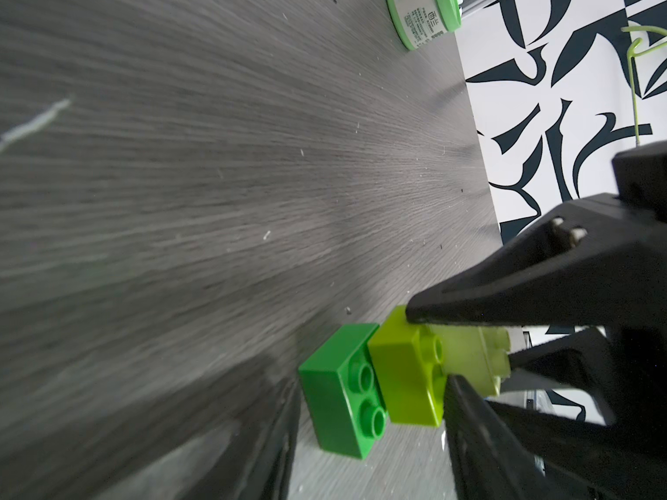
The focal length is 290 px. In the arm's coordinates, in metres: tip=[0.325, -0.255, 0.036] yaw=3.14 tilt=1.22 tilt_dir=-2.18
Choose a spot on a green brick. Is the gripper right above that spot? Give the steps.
Green brick: at (339, 397)
Spot straight below the gripper: (359, 392)
Gap right in the image ≈ -0.006 m
Gap up in the image ≈ -0.001 m
Image right, in the arm's axes = (cos(yaw), sin(yaw)) = (cos(3.14), sin(3.14)) = (-1.000, 0.002)
Image up, in the arm's axes = (-sin(yaw), cos(yaw)) = (-0.002, -1.000)
Move = gap right × image right + gap up × image up = -0.006 × (-1.000, 0.002) + (-0.001) × (-0.002, -1.000) = (0.006, 0.001) m
New position = tip + move = (0.325, -0.255) + (0.006, 0.001) = (0.331, -0.254) m
Length of the move = √(0.006² + 0.001²) = 0.006 m
Lined up (within 0.02 m)? 0.006 < 0.02, so yes
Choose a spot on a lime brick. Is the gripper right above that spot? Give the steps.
Lime brick: at (407, 380)
Spot straight below the gripper: (359, 392)
Gap right in the image ≈ 0.010 m
Gap up in the image ≈ 0.003 m
Image right, in the arm's axes = (cos(yaw), sin(yaw)) = (cos(3.14), sin(3.14)) = (-1.000, 0.002)
Image up, in the arm's axes = (-sin(yaw), cos(yaw)) = (-0.002, -1.000)
Move = gap right × image right + gap up × image up = 0.010 × (-1.000, 0.002) + 0.003 × (-0.002, -1.000) = (-0.010, -0.003) m
New position = tip + move = (0.325, -0.255) + (-0.010, -0.003) = (0.315, -0.258) m
Length of the move = √((-0.010)² + (-0.003)²) = 0.010 m
Lined up (within 0.02 m)? 0.010 < 0.02, so yes
